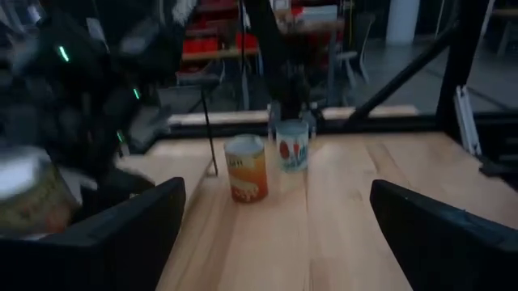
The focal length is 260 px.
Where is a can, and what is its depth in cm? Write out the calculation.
Position in the image: (245, 145)
Endpoints: (242, 135), (250, 202)
Span in the image = sqrt((250 - 242)^2 + (202 - 135)^2) = 67 px
True span ≈ 11.5 cm
Depth = focal length * true span / span in the image = 260 * 11.5 / 67 = 44.6 cm
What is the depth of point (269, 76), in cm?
58.5
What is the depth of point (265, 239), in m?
0.378
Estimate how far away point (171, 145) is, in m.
0.679
